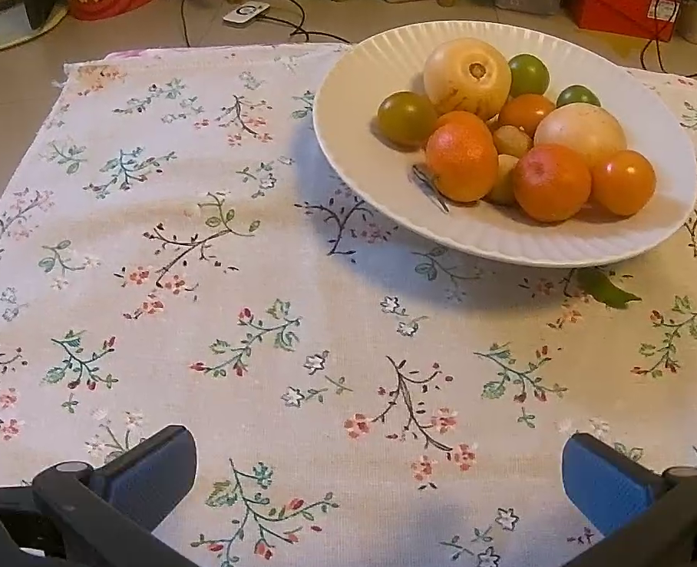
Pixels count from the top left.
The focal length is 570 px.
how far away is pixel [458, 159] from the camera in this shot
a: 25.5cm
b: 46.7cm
a

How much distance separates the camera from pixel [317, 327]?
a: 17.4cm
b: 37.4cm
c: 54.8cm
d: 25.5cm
d

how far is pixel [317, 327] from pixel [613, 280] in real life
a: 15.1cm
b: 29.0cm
a

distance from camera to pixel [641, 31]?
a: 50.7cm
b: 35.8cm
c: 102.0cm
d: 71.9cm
c

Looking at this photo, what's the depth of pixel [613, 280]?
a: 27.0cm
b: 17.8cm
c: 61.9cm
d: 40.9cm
a

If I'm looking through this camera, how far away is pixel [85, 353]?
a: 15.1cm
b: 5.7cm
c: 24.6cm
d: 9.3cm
c

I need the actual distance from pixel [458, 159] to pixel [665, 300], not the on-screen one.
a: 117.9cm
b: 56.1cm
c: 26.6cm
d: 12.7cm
d

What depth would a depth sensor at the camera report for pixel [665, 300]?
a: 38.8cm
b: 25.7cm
b

